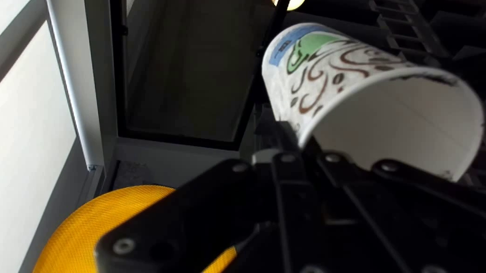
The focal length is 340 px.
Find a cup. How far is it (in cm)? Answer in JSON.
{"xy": [336, 65], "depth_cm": 15.4}
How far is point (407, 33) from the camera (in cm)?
306.6
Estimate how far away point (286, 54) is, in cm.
19.4
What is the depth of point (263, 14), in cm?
141.6
